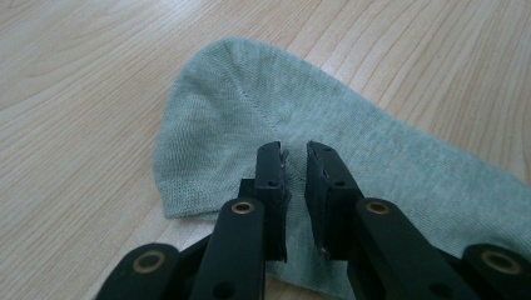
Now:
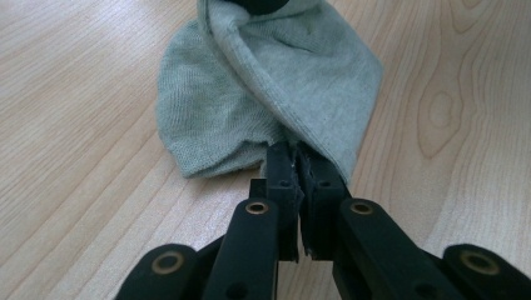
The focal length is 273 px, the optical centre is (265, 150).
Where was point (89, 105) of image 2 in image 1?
[244, 32]
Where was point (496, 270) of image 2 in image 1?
on the gripper
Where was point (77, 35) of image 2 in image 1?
out of view
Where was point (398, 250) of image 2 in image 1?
on the gripper
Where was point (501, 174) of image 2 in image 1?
out of view
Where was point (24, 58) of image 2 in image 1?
out of view
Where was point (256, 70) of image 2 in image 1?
moved
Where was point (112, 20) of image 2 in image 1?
out of view
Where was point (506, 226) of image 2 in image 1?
out of view
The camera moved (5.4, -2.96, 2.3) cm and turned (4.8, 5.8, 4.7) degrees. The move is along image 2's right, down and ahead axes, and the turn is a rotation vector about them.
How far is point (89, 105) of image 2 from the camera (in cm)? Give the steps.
Same point in image 1: (244, 32)
Lens distortion: small
Without the rotation = (244, 32) rotated by (-4.8, -5.8, -4.7) degrees = (208, 60)
Disparity in x = 208 - 89 = 119 px
Pixels from centre = 208 - 265 = -57 px
Depth = (focal length * move right - pixels from centre * move ahead) / disparity = (273 * 5.4 - (-57) * 2.3) / 119 = (1474.2 - (-131.1)) / 119 = 1605.3 / 119 = 13.5 cm
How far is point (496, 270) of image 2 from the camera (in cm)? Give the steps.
Same point in image 1: it moves with the camera, so can't triangulate
Depth: about 5.3 cm
